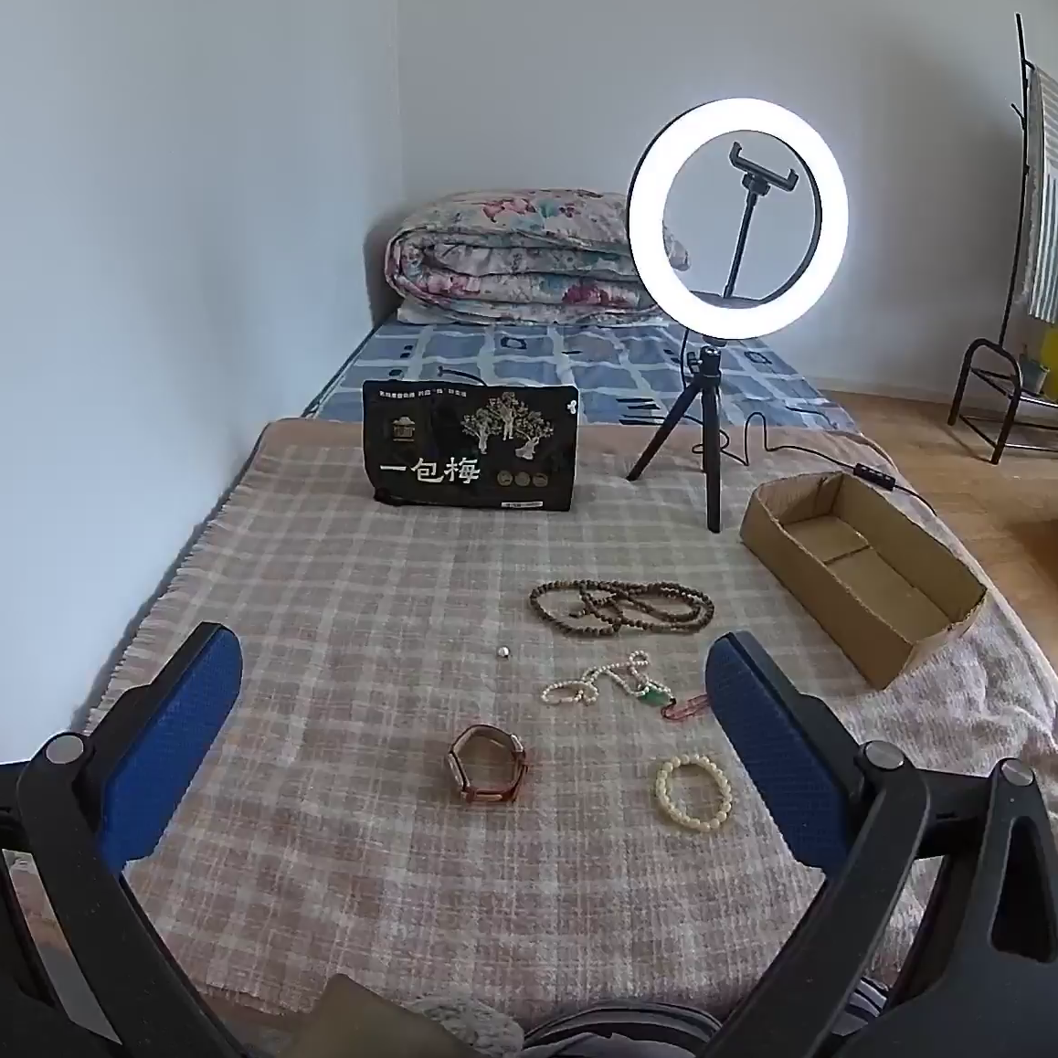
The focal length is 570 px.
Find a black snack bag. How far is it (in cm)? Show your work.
Position in the image: (471, 449)
Opposite edges: (362, 441), (576, 449)
Size in pixels = √((576 - 362)² + (449 - 441)²) = 214 px
True size ≈ 23.6 cm
Distance from the camera = focal length · true size / size in pixels = 570 · 23.6 / 214 = 62.9 cm
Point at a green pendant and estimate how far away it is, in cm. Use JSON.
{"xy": [651, 697], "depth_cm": 40.6}
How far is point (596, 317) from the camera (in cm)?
134.6
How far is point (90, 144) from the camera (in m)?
0.352
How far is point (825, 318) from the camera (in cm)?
171.9
